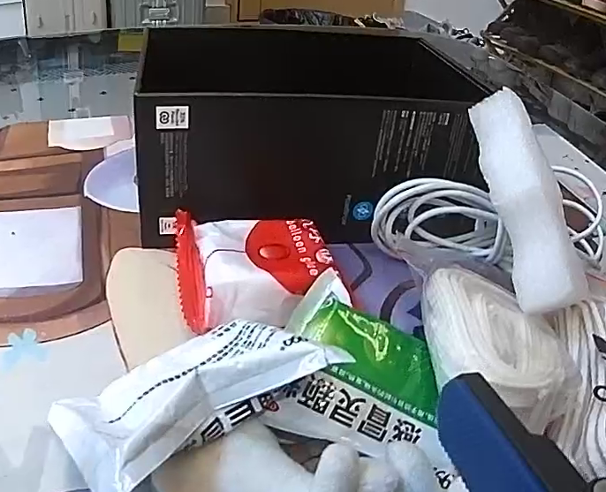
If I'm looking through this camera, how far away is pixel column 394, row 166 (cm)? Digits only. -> 23.7
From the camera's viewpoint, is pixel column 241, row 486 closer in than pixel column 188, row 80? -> Yep.
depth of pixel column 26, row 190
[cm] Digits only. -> 26.6
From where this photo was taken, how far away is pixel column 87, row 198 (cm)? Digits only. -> 26.6
